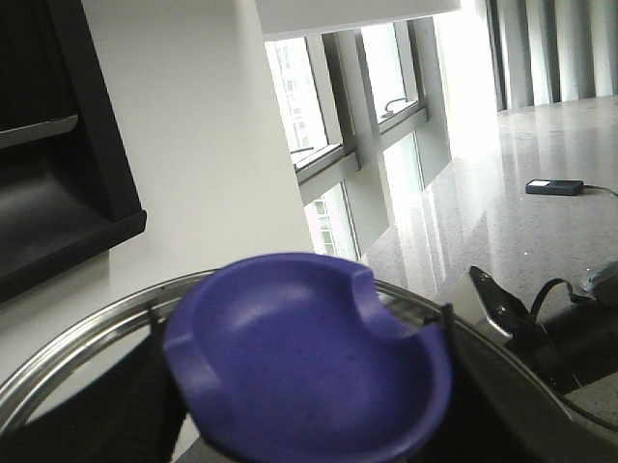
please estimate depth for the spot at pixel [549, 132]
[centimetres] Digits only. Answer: 170.6
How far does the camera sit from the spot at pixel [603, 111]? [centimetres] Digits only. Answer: 183.0
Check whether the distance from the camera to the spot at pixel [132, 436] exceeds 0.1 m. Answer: No
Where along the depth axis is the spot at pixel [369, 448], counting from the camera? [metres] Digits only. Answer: 0.082
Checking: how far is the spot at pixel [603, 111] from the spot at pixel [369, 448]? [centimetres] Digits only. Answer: 211.5
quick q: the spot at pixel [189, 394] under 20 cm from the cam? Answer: Yes
